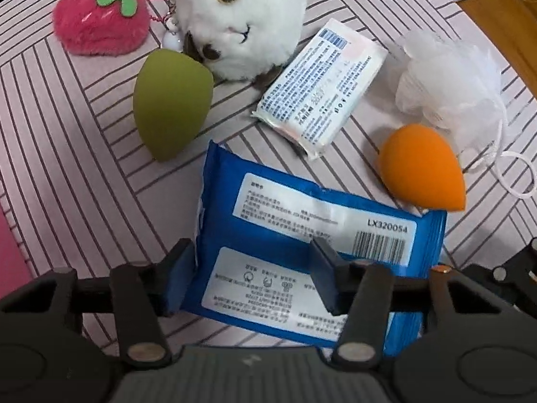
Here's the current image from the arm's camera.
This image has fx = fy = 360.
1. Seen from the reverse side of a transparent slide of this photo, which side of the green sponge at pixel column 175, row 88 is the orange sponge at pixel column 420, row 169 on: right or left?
left
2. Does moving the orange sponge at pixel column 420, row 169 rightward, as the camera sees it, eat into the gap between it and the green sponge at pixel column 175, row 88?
no
